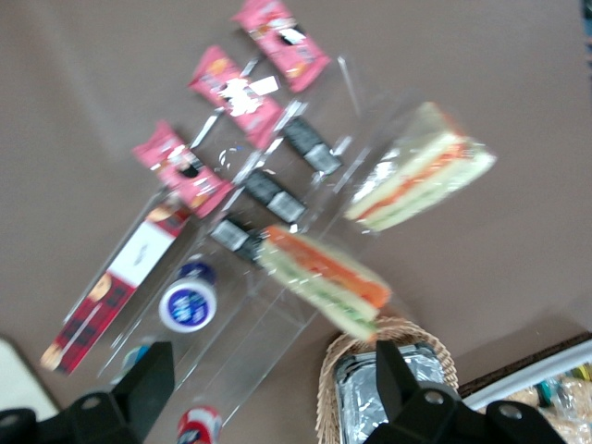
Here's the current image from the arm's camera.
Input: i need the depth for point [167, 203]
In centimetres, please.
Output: Maybe 46.3 cm.
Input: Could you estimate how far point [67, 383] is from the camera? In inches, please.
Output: Roughly 21.7 in.
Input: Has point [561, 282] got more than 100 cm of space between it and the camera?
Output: No
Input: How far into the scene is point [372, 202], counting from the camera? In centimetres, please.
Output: 37.0 cm, roughly.
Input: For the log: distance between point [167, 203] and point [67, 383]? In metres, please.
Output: I get 0.347 m.
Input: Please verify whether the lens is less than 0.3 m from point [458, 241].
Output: No
